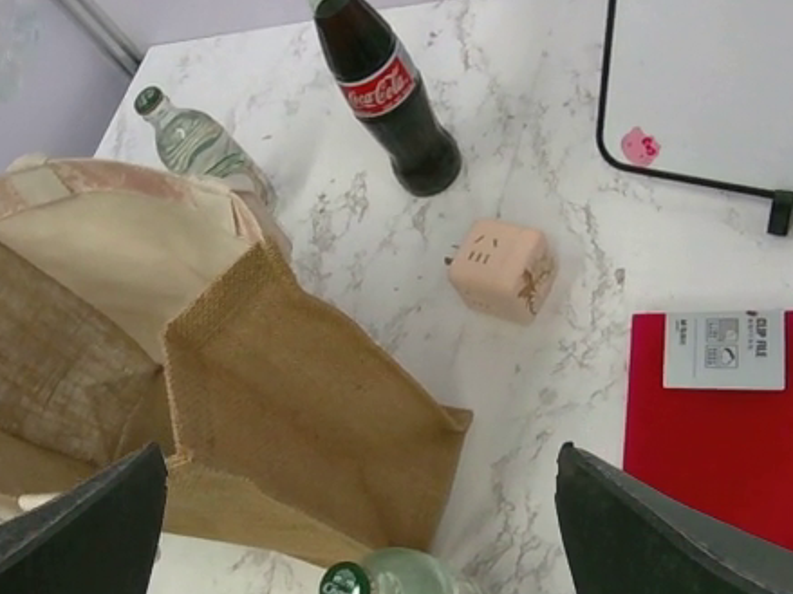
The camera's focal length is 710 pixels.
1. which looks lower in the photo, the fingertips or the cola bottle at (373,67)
The fingertips.
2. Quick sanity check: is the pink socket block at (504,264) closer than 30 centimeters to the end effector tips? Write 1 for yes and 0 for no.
0
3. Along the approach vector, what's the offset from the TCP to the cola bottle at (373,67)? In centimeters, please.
Approximately 42.0 centimeters.
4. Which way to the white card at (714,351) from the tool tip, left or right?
Right.
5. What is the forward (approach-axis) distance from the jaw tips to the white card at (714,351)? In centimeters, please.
Approximately 22.2 centimeters.
